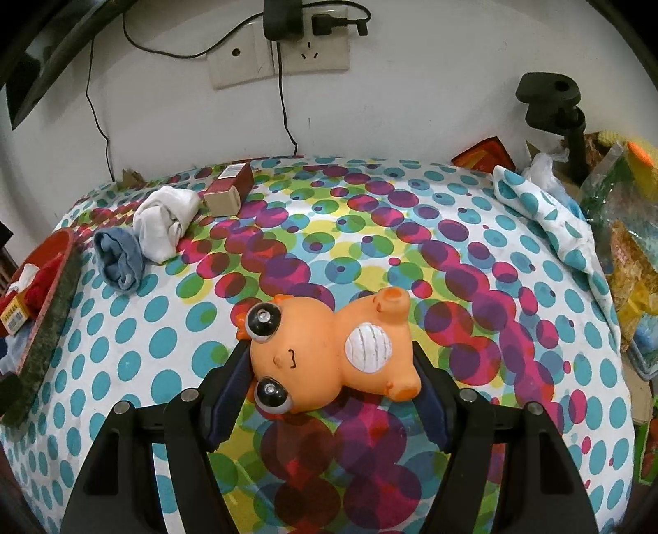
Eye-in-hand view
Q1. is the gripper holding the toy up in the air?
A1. no, it's lying on the table

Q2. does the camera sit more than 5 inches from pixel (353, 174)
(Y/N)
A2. Y

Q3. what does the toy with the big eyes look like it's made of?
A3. rubber or soft plastic

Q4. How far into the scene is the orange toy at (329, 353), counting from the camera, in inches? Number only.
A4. 3.7

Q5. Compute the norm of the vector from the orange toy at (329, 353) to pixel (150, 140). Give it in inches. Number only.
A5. 16.8

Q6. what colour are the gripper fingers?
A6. The gripper fingers are black.

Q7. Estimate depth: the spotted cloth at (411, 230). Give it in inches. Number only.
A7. 7.7

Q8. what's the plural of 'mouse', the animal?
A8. mice

